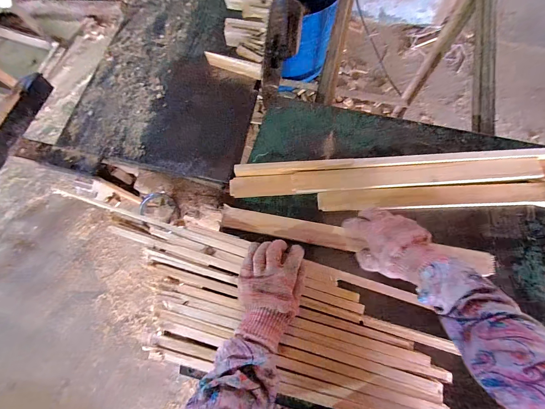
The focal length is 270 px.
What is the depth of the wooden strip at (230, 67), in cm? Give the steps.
Edge pixels: (206, 58), (261, 72)
Actual size: about 13.6 cm
Size in the image = sqrt((261 - 206)^2 + (72 - 58)^2) = 57 px
Distance = focal length * actual size / size in the image = 270 * 13.6 / 57 = 64.4 cm
